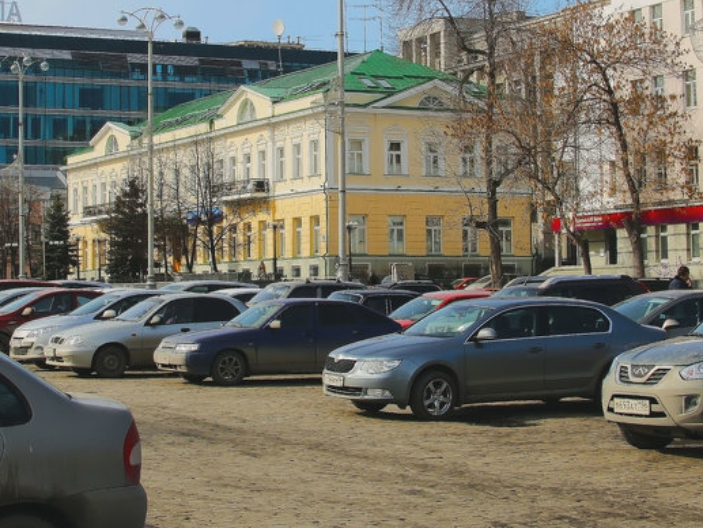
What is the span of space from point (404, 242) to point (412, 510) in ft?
215

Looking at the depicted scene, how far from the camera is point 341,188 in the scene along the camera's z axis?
4584 cm

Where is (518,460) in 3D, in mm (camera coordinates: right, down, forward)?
(1701, 1993, 14406)

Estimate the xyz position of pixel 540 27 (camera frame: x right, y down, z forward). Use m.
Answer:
(6.62, -8.26, 48.81)

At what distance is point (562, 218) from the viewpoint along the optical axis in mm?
49140

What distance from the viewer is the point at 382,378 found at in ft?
58.7

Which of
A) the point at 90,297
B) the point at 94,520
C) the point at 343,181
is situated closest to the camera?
the point at 94,520

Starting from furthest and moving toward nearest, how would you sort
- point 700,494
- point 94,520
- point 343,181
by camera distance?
1. point 343,181
2. point 700,494
3. point 94,520

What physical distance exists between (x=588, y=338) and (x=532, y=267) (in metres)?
58.7

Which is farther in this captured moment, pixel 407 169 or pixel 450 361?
pixel 407 169

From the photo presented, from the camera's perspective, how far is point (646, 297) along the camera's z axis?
22.1 metres

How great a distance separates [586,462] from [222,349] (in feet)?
33.3

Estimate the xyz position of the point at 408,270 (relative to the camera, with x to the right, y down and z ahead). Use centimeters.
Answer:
(293, 30, 7202)

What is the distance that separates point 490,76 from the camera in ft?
165

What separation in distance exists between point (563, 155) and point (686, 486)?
40.3m

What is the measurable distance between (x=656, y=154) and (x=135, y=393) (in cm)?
2948

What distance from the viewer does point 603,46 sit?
1841 inches

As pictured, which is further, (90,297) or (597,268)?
(597,268)

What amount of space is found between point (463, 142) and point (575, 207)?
470 centimetres

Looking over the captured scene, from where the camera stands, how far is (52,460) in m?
7.49

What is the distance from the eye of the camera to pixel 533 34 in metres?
49.2

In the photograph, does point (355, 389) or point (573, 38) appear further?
point (573, 38)

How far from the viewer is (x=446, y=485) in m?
12.6
